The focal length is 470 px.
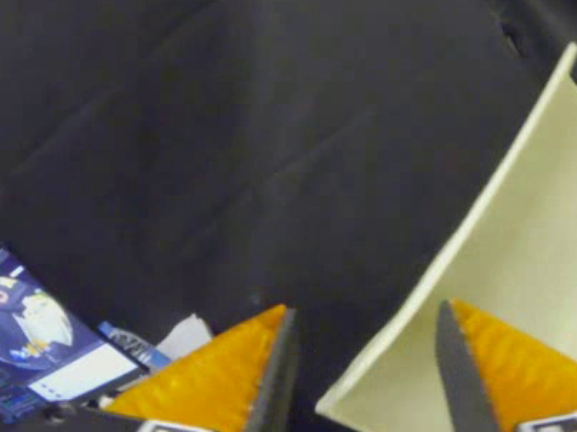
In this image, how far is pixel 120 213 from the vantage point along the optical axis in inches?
35.04

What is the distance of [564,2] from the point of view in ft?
2.432

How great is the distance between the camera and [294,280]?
979 millimetres

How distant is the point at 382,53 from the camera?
32.99 inches

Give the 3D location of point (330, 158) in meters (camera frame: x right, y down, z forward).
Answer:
(0.081, -0.127, 0.902)

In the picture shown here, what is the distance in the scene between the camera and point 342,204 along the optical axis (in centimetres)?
93.5

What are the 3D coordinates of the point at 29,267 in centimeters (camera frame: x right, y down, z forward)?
(-44.4, 12.0, 71.3)

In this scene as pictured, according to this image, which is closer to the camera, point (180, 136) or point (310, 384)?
point (180, 136)

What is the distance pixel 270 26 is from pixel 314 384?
897mm

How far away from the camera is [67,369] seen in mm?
778

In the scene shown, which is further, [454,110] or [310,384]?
[310,384]

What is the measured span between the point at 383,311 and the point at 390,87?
0.553 metres

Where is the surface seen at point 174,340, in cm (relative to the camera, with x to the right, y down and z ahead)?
(-26.1, 32.9, 101.5)

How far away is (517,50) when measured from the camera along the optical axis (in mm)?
898

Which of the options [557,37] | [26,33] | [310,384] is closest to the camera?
[26,33]

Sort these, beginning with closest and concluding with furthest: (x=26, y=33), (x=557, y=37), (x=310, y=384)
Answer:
(x=26, y=33) < (x=557, y=37) < (x=310, y=384)

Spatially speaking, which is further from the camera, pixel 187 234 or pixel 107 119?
pixel 187 234

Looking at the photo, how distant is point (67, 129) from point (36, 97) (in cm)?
9.2

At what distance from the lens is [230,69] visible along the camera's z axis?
0.824 m

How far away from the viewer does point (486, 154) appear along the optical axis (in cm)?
93.4

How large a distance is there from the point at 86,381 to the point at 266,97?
722 mm

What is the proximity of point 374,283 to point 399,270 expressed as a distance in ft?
0.200

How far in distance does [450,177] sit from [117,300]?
2.525ft
